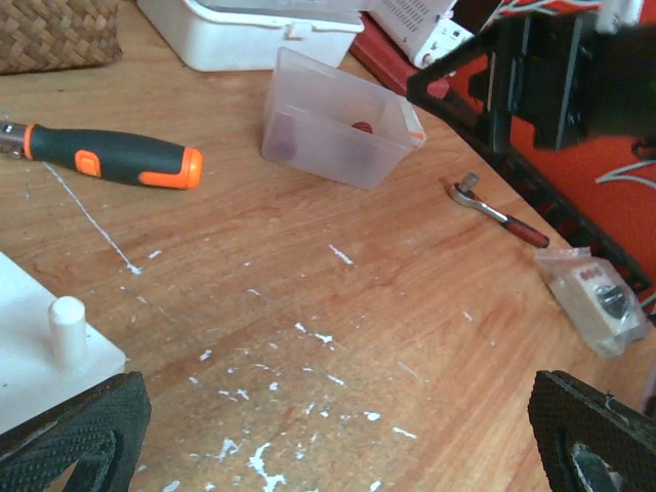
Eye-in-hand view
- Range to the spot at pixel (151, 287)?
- The depth is 27.3 cm.
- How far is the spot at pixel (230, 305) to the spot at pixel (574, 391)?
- Just about 24.6 cm.
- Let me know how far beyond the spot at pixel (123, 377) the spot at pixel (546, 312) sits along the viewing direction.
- 37.0 cm behind.
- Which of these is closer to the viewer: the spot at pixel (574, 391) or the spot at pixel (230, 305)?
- The spot at pixel (574, 391) sits closer.
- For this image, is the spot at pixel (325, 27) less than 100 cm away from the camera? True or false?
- true
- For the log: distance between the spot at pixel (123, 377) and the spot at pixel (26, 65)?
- 35.8 cm or so.
